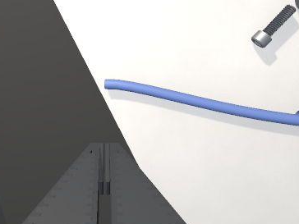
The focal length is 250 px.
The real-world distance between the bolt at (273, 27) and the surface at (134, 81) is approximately 3 inches.
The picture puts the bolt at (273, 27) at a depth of 6 inches.
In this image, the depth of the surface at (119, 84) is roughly 6 inches.
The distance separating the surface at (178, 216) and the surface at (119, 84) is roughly 4 inches.
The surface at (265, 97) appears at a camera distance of 7 inches.
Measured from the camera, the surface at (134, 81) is 7 inches away.
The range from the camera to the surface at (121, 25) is 6 inches.
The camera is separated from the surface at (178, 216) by 3 inches.
